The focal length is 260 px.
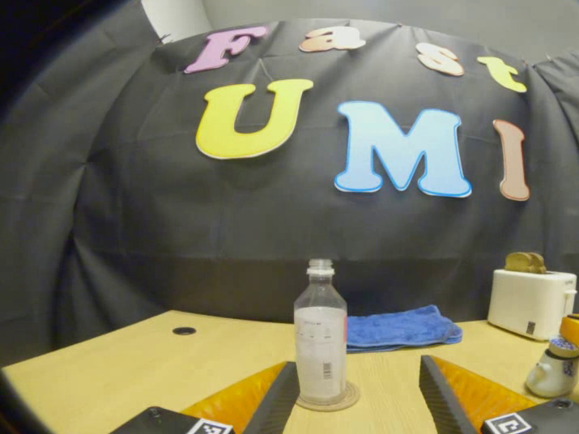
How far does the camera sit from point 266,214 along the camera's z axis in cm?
67.6

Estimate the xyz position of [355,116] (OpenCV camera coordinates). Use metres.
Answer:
(0.169, -0.334, 0.677)

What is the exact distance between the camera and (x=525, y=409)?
36 mm

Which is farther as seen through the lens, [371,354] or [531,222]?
[531,222]

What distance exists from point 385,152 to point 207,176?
1.644ft

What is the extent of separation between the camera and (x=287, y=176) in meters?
0.683

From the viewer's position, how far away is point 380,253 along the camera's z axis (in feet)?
2.002

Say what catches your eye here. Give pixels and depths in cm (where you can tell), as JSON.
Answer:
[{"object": "small white teapot", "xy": [547, 373], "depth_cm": 13.4}, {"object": "round coaster", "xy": [349, 397], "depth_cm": 27.0}, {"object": "clear water bottle", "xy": [319, 331]}]

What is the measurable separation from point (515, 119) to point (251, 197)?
3.180 ft

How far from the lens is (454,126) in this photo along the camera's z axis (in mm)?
629

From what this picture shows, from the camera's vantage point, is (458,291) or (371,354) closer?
(371,354)

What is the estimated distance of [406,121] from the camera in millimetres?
660

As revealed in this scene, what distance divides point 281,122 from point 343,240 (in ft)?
1.397

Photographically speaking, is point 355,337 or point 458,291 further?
point 458,291

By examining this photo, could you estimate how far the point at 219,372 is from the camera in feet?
1.171

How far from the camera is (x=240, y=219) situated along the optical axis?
687mm

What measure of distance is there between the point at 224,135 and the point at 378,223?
53.6 cm

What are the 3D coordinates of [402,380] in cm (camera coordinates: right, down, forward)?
(16.6, 29.4, 30.1)
